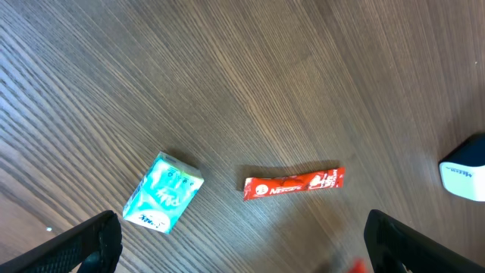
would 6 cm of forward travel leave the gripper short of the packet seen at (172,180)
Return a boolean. True
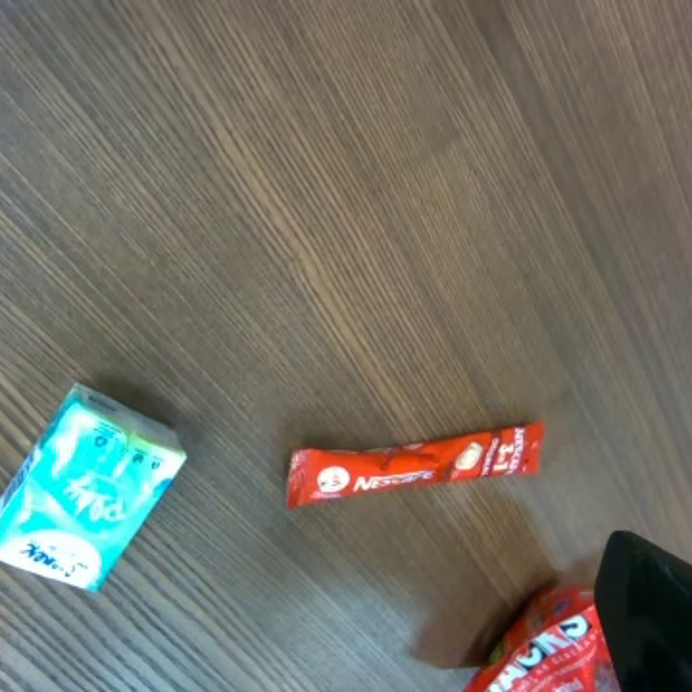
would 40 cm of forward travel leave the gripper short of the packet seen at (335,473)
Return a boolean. False
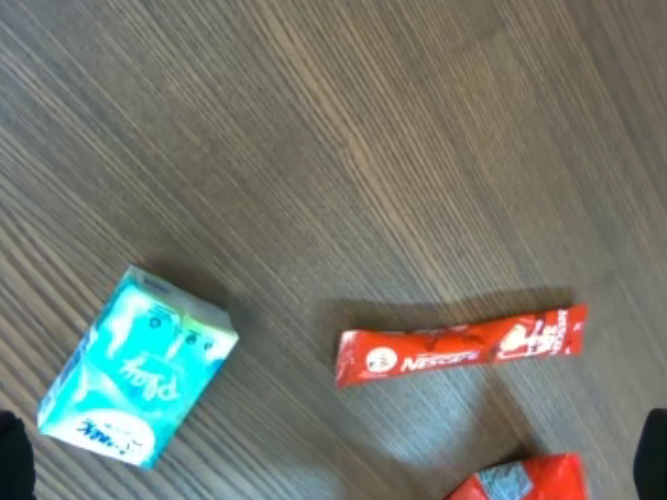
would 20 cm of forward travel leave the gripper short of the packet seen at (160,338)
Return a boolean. False
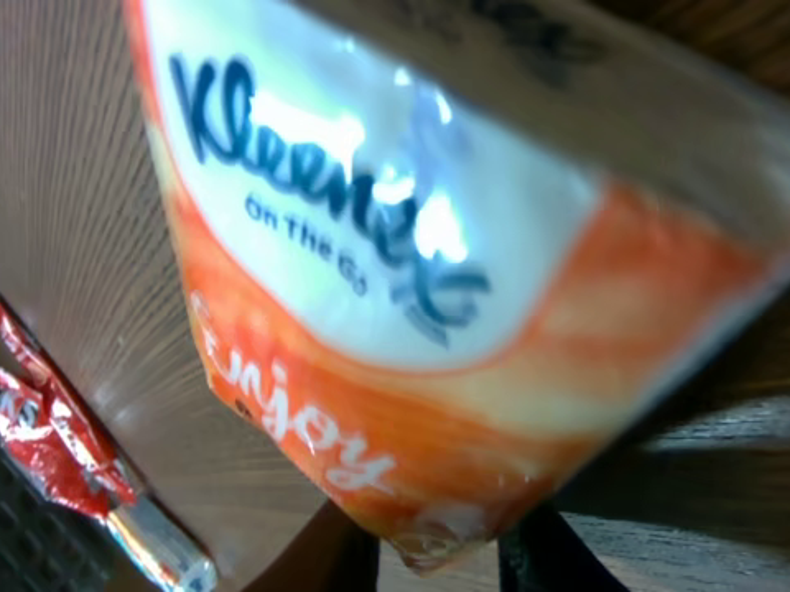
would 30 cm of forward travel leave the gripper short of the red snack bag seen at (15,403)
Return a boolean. False
